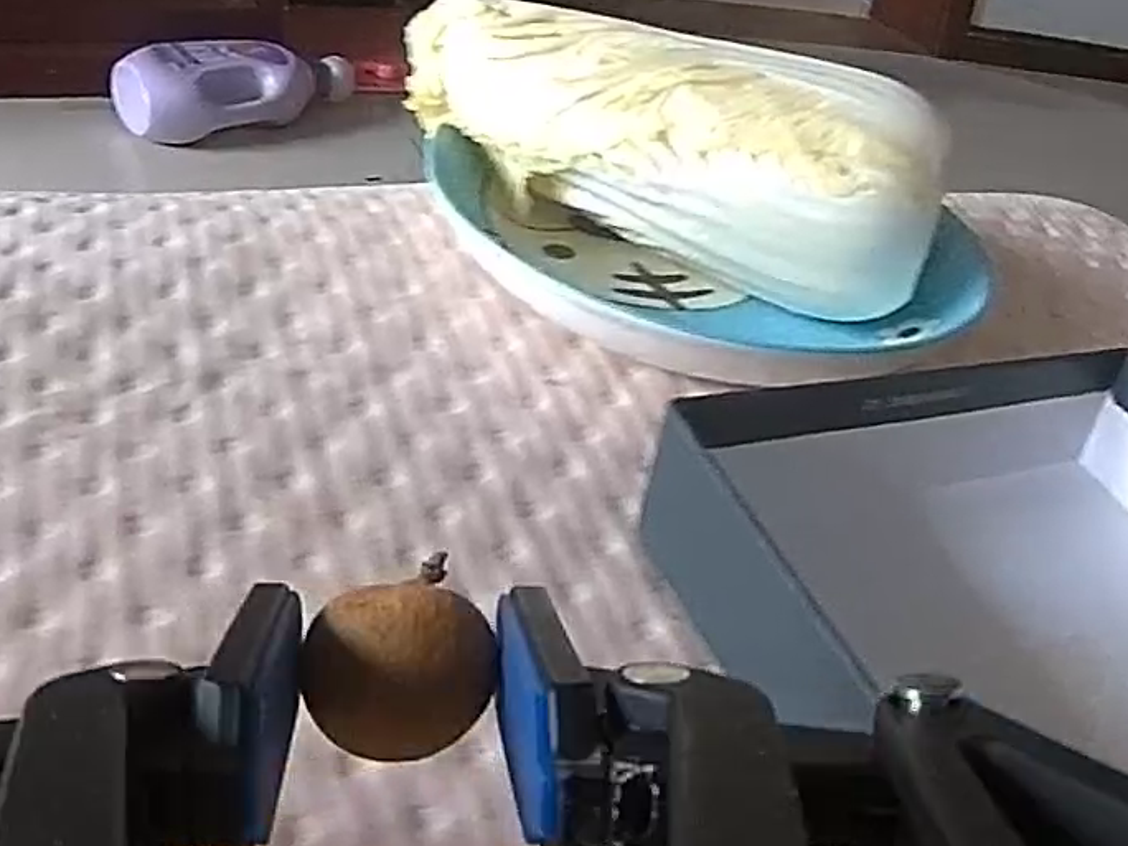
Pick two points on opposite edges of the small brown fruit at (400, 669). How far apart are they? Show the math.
True span ≈ 2.1 cm
Endpoints: (365, 588), (436, 753)
Apparent span = √((436 − 365)² + (753 − 588)²) = 180 px
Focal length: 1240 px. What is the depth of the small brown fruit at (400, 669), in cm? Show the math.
Distance from the camera = focal length × true span / apparent span = 1240 × 2.1 / 180 = 14.5 cm
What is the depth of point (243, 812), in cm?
10.5
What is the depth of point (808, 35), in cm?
248.5
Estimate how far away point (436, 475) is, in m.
0.324
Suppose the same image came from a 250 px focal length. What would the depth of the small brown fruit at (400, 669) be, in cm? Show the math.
Distance from the camera = focal length × true span / apparent span = 250 × 2.1 / 180 = 2.9 cm
